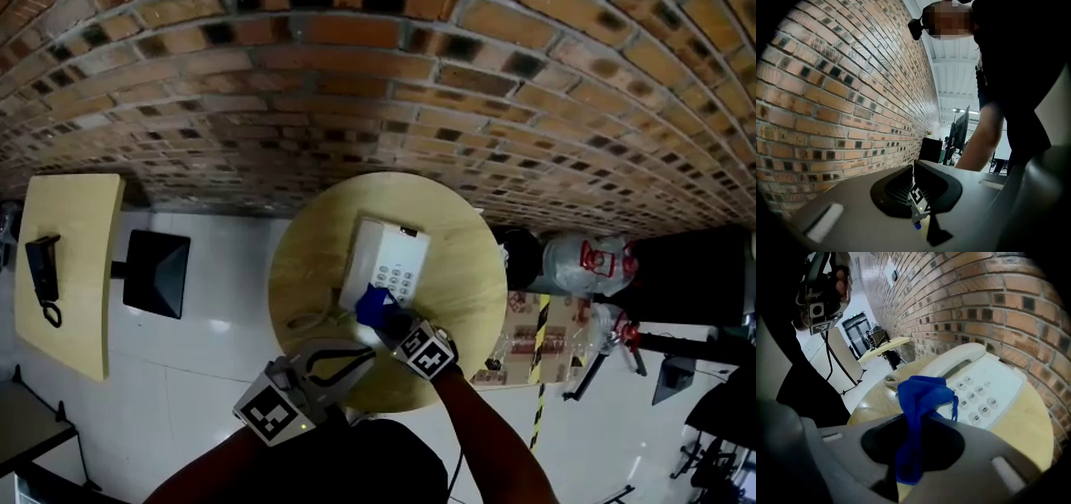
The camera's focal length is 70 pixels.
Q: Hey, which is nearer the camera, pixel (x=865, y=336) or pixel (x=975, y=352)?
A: pixel (x=975, y=352)
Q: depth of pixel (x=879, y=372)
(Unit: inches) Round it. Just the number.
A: 82
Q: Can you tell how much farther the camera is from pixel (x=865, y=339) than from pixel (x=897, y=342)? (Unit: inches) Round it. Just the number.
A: 130
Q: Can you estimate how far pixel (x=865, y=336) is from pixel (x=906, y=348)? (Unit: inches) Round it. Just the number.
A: 183
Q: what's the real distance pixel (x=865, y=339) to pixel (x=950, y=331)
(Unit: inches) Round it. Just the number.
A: 217
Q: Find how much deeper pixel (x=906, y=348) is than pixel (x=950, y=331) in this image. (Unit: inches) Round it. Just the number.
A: 33
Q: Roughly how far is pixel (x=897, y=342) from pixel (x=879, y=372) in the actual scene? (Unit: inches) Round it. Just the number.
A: 64
